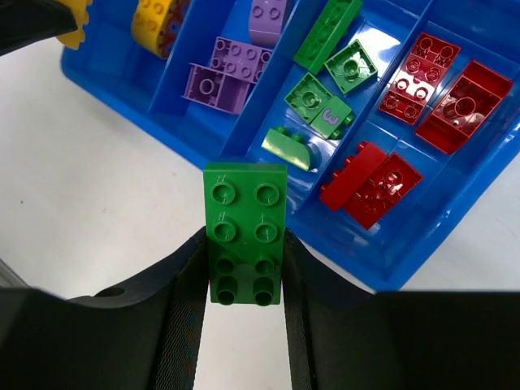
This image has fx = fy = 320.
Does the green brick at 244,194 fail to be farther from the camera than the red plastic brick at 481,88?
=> yes
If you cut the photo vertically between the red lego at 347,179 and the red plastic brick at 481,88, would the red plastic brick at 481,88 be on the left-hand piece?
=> no
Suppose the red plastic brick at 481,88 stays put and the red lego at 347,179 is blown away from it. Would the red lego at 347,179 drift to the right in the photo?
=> no
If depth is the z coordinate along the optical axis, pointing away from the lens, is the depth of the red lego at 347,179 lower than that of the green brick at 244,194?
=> no
